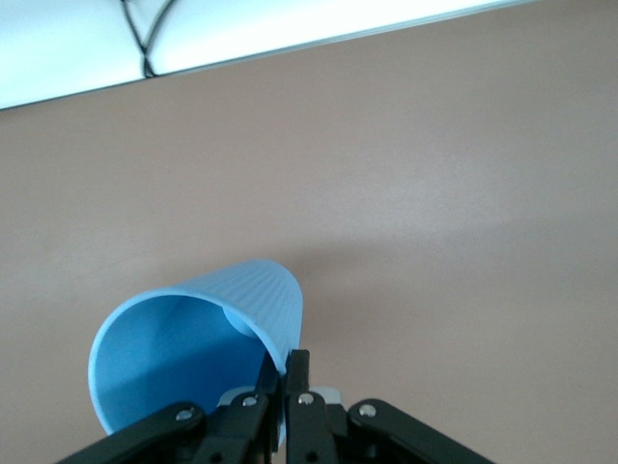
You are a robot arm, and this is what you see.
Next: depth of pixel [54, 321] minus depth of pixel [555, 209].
Roughly 78 millimetres.
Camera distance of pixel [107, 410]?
145 millimetres from the camera.
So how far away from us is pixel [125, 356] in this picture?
Close to 160 millimetres.
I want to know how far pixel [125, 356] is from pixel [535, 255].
Approximately 409 millimetres.
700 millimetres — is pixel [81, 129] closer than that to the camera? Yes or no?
Yes
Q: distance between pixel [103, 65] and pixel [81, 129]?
approx 85 millimetres
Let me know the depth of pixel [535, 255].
About 406 millimetres from the camera.
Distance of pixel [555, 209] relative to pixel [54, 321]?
Roughly 621 millimetres in a straight line.
